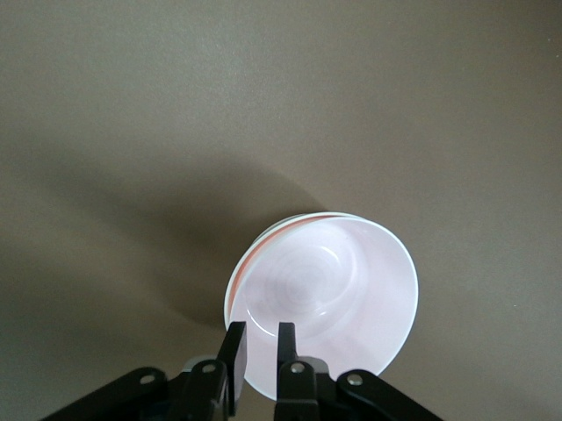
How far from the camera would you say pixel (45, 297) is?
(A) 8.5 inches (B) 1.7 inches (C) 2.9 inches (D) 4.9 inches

(A)

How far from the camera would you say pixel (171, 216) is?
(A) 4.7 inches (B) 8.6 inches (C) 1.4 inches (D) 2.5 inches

(B)

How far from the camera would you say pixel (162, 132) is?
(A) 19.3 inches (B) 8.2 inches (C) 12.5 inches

(B)

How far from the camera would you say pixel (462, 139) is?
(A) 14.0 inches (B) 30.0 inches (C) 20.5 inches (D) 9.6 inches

(D)

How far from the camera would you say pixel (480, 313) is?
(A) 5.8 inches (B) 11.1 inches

(B)

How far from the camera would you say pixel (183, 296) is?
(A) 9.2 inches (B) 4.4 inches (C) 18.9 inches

(A)

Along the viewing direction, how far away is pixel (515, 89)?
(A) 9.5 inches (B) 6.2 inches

(A)

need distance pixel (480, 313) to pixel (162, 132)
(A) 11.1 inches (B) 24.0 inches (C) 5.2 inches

(A)

